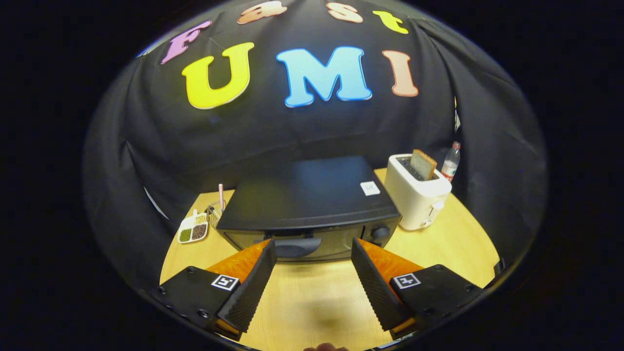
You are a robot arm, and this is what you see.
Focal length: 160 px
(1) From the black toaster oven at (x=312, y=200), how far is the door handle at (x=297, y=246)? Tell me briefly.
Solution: It comes to 95 millimetres.
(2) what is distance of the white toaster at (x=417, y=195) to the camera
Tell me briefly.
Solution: Around 304 millimetres.
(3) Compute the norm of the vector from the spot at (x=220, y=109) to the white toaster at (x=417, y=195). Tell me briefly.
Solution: 713 millimetres or so.
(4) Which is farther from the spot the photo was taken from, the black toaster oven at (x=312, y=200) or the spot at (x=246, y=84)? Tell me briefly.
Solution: The spot at (x=246, y=84) is the farther one.
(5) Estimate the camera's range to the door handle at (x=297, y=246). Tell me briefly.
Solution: That's 190 millimetres.
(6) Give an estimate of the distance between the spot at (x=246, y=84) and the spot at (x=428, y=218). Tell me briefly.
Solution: It's about 770 millimetres.
